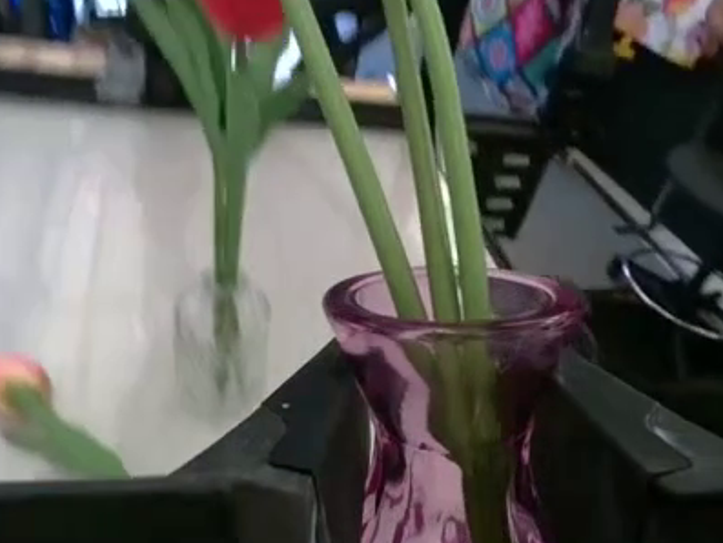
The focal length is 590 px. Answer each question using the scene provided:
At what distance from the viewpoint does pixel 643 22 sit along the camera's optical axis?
2.383 metres

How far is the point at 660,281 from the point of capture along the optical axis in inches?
78.76

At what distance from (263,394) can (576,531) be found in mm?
403

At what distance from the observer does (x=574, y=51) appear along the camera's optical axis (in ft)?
2.836

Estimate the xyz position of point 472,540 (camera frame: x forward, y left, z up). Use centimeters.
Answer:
(8.8, -1.7, -4.0)

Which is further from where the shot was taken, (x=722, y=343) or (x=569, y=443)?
(x=722, y=343)

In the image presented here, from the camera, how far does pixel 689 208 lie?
2333 mm

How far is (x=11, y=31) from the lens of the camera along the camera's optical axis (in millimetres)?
2264

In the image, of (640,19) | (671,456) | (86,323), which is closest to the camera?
(671,456)

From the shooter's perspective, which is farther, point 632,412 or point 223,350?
point 223,350

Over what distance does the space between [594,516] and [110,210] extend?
60.9cm

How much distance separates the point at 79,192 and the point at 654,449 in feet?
2.130

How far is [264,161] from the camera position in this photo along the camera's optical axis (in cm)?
74.3

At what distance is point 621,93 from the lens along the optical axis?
2.617 metres

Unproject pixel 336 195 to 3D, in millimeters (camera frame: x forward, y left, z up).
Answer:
(711, 30, 91)

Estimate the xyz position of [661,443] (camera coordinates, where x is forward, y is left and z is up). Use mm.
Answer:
(63, -33, -19)

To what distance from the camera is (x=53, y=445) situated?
39.9cm

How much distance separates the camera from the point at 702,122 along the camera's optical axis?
224.2 cm

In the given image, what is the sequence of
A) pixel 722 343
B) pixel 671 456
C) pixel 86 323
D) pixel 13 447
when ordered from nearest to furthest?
pixel 671 456
pixel 13 447
pixel 86 323
pixel 722 343

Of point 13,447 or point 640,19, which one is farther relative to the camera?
point 640,19

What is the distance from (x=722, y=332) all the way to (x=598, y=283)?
1.403ft

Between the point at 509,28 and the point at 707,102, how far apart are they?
1.401 meters

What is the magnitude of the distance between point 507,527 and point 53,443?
39.3cm
